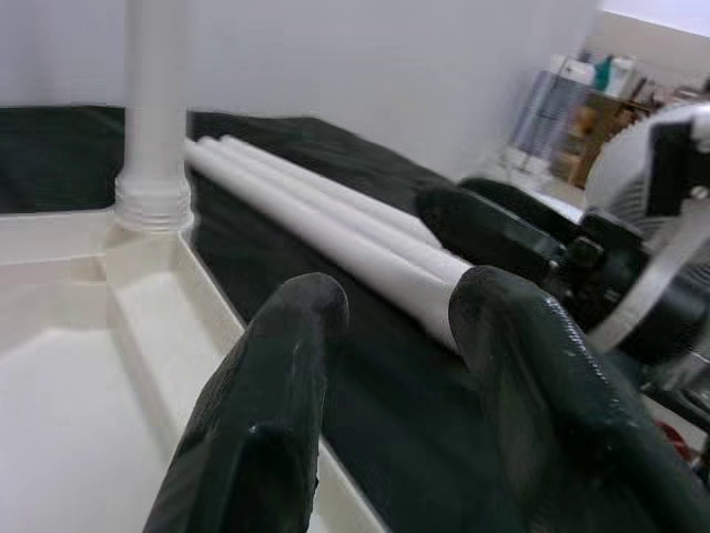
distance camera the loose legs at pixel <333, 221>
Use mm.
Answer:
391 mm
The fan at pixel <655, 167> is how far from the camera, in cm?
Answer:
16.4 cm
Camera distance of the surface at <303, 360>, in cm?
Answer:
6.6 cm
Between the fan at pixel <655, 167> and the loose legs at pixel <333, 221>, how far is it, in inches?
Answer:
10.3 in
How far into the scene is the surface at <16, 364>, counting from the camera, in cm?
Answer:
22.4 cm
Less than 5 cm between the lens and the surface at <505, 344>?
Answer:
no
